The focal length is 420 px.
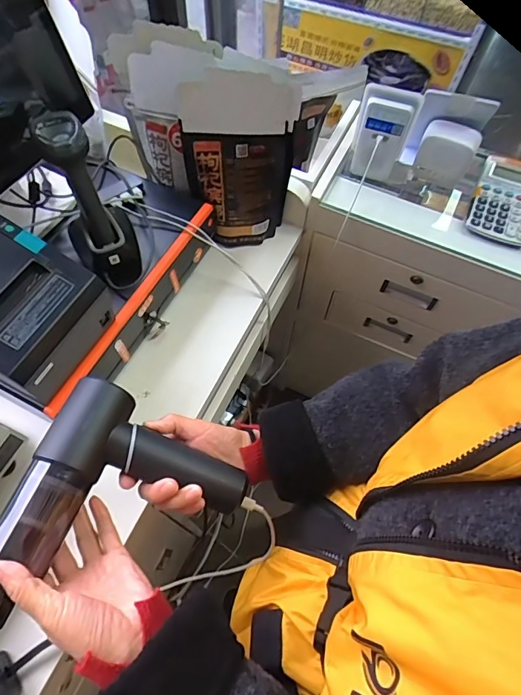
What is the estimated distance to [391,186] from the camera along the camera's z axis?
0.965m

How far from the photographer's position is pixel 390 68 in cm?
159.2

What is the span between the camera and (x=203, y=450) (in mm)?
427

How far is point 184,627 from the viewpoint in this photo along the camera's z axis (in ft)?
0.990

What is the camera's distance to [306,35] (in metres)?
1.670

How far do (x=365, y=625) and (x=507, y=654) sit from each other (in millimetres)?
81

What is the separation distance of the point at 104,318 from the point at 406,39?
5.014 ft

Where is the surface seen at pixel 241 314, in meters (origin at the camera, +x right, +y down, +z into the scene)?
(-0.033, -0.058, 0.748)

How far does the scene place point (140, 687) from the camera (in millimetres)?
272

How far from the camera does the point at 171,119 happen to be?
2.013 feet

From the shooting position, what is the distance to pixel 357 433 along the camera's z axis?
42.9cm

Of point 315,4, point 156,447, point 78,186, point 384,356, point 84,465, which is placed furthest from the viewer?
point 315,4

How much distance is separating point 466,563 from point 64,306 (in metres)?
0.441

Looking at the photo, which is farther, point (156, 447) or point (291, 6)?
point (291, 6)

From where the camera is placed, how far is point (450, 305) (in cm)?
77.9

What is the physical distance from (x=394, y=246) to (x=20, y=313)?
0.569 metres

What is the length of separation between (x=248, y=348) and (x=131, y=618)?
0.547 meters

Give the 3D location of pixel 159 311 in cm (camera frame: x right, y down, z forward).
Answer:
(-16.3, -5.8, 68.2)

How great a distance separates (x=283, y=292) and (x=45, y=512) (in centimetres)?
64.9

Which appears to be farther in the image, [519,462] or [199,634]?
[199,634]

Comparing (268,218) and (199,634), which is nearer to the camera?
(199,634)

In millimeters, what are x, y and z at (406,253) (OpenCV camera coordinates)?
(248, -159, 720)

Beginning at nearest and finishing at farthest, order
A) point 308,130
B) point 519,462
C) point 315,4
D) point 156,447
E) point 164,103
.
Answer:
point 519,462
point 156,447
point 164,103
point 308,130
point 315,4
